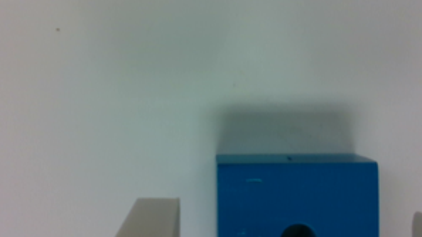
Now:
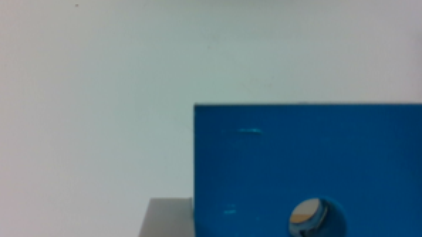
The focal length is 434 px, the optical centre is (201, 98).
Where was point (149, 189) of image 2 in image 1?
out of view
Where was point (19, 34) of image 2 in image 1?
out of view
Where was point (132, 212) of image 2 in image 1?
out of view
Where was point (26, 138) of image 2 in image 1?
out of view
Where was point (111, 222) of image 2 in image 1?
out of view
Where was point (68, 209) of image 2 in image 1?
out of view
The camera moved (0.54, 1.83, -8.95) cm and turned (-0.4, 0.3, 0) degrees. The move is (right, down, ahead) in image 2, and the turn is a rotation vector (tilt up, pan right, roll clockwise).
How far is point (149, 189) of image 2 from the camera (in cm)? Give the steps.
Same point in image 1: out of view, so can't triangulate
Estimated depth ≈ 29.3 cm
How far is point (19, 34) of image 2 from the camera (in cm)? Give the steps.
Same point in image 1: out of view, so can't triangulate
Estimated depth ≈ 28.9 cm
